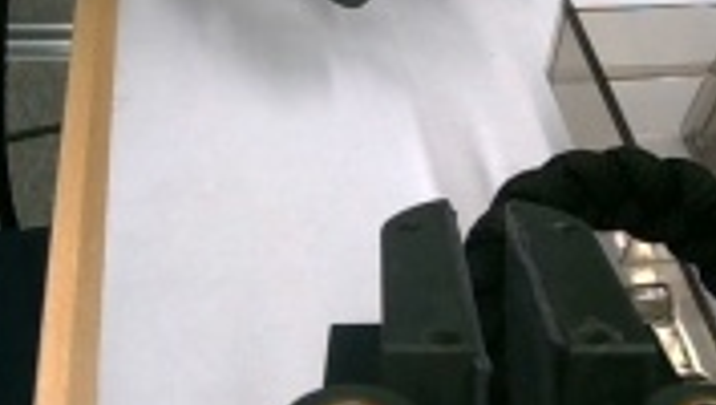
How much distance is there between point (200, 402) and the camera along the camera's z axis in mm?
225

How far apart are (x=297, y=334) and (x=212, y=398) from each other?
0.029 meters

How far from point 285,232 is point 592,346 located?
19.6cm

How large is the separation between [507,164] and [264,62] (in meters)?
0.094

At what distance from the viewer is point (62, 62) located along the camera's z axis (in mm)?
1272

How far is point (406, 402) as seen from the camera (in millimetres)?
70

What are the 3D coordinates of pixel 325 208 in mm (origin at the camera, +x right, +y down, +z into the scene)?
(-10, 2, 272)

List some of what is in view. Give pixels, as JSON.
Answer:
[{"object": "black hair tie", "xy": [681, 261]}]

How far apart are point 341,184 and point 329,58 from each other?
2.46 inches

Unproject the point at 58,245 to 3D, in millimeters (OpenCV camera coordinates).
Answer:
(-92, 13, 276)

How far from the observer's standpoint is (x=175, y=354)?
9.21 inches

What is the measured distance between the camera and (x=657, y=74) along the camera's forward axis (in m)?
0.272

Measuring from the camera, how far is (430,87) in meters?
0.317

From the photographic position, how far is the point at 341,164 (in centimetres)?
28.6

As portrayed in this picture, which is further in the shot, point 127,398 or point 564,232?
point 127,398

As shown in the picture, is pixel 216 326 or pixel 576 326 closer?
pixel 576 326

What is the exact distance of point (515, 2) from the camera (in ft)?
1.171

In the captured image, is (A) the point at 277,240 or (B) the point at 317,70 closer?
(A) the point at 277,240
